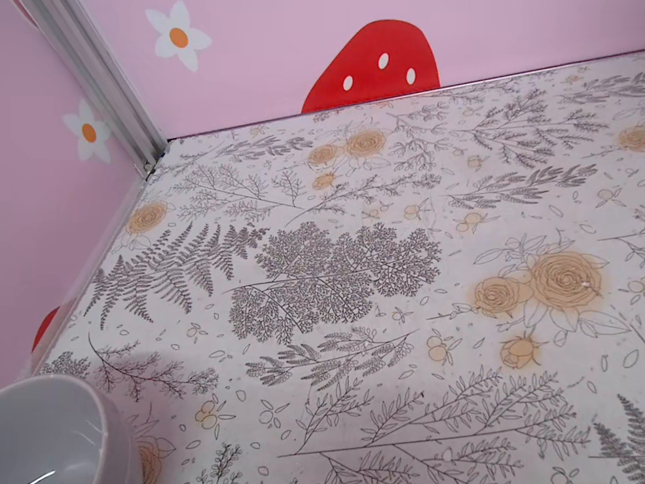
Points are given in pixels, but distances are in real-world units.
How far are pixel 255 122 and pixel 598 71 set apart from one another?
0.365 metres

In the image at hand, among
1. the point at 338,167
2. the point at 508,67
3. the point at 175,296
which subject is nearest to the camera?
the point at 175,296

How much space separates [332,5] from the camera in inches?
17.59

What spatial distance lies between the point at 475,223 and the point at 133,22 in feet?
1.336

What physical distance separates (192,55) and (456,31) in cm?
27.8

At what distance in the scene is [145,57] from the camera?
1.695 feet

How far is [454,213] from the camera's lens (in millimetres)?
316

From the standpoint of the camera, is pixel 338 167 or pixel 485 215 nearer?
pixel 485 215

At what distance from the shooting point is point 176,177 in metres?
0.488

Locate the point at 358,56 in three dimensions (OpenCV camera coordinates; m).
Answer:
(0.040, -0.180, 0.473)

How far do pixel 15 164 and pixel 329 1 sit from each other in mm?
322

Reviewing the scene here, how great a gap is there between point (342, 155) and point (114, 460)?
0.289 metres

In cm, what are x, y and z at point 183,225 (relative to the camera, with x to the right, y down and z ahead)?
(-12.5, -1.2, 42.5)

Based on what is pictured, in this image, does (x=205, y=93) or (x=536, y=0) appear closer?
(x=536, y=0)

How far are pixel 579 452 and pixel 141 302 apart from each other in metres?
0.325

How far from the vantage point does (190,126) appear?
1.837 feet

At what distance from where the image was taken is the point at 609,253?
251 mm

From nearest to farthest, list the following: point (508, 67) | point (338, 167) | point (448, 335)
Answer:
point (448, 335) < point (338, 167) < point (508, 67)

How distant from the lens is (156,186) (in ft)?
1.618

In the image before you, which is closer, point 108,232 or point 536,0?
point 536,0

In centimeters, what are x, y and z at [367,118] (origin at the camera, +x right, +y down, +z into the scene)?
(4.6, -11.4, 44.4)

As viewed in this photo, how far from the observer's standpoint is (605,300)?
0.760 ft

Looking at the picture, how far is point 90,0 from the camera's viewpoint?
1.599 ft
